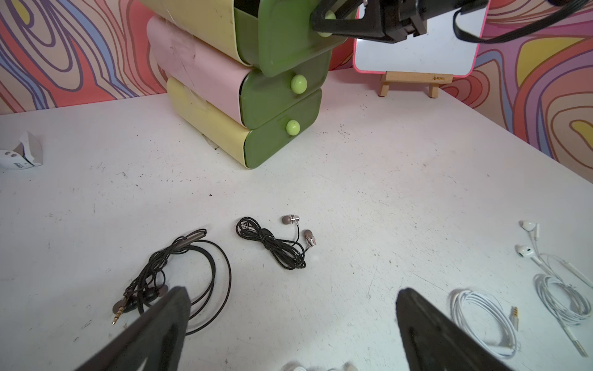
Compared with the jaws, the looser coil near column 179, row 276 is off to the left.
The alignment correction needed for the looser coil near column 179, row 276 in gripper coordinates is 134 mm left and 106 mm down.
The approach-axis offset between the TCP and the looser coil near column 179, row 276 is 102 mm.
